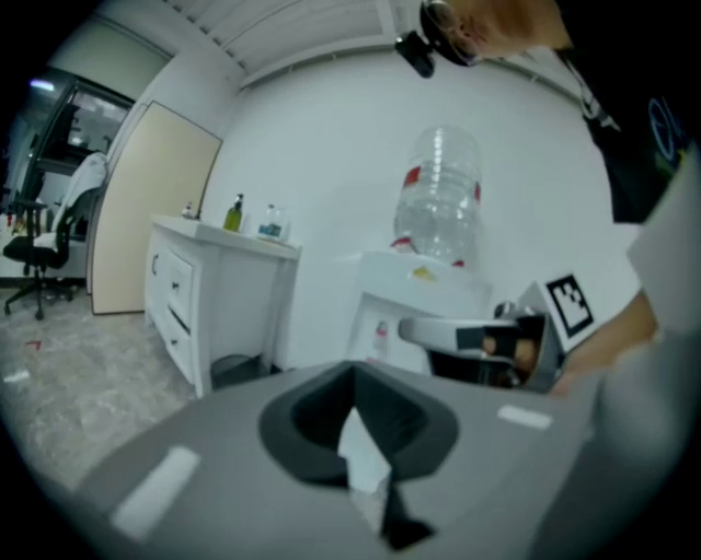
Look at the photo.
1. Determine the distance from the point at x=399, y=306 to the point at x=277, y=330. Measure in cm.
75 cm.
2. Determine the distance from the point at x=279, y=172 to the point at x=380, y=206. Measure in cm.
71 cm.
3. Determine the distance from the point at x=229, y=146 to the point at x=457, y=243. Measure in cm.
209 cm.
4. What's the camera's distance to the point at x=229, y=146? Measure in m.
1.14 m.
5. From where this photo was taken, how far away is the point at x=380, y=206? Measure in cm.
68 cm.
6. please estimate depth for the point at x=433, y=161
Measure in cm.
36 cm.
